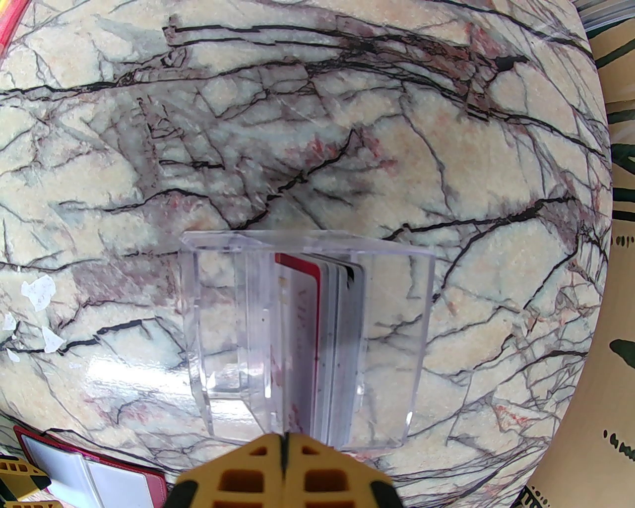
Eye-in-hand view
1. What depth does the camera see the surface at (397, 171) at? Use millimeters. Use a full sentence.
In camera coordinates, the surface at (397, 171) has a depth of 185 millimeters.
2. Can you see whether the surface at (76, 129) or the surface at (514, 227) is farther from the camera? Use a full sentence.
Between the surface at (76, 129) and the surface at (514, 227), the greater distance from the camera belongs to the surface at (514, 227).
3. What distance separates the surface at (60, 463) from the camera? Use millimeters. Use a full sentence.
The surface at (60, 463) sits 193 millimeters from the camera.
4. Tell me how far into the scene the surface at (87, 481) sits, measured from the camera. Use millimeters. Use a full sentence.
As far as I can tell, the surface at (87, 481) is 198 millimeters from the camera.
5. Let me know the depth of the surface at (335, 109). Use millimeters. Use a full sentence.
As far as I can tell, the surface at (335, 109) is 177 millimeters from the camera.
6. quick q: the surface at (522, 375) under 170 millimeters from the cam?
no
